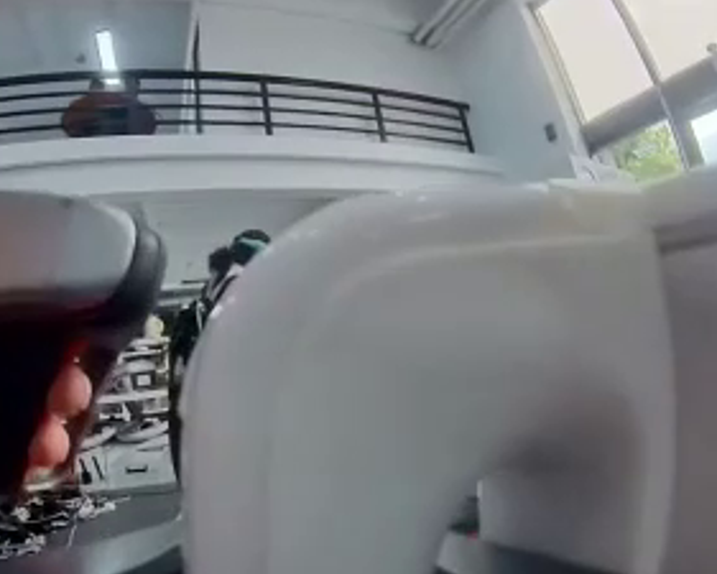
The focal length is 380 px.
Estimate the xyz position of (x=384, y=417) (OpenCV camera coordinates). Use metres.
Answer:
(0.004, 0.019, 0.055)

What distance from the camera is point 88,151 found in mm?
2205

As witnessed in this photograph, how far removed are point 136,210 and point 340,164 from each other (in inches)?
64.49

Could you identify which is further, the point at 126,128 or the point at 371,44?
the point at 371,44

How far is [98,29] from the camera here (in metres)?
2.980

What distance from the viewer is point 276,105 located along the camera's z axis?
301.6 centimetres

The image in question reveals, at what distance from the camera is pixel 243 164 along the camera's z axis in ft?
8.783

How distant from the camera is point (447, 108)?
3.643 m

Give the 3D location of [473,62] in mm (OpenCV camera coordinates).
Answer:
(1184, -2218, 3562)

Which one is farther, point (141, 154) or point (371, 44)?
point (371, 44)

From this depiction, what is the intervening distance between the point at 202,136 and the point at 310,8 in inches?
73.00

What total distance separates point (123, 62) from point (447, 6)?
346.0 centimetres

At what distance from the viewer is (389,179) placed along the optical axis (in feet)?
10.222

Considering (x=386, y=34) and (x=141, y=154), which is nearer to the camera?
(x=141, y=154)

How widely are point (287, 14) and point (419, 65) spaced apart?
4.558 ft

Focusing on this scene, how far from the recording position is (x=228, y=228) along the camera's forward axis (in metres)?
3.414

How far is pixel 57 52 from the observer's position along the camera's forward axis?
9.968 ft

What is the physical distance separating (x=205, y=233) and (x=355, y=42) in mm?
2363

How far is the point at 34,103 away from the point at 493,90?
402.7 centimetres

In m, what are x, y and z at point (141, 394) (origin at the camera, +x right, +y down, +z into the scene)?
(-1.426, 0.712, 2.231)

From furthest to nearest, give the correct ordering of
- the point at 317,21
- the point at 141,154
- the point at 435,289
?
the point at 317,21, the point at 141,154, the point at 435,289

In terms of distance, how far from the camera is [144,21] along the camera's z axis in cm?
308.5

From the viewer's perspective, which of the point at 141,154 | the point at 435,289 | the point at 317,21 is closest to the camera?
the point at 435,289
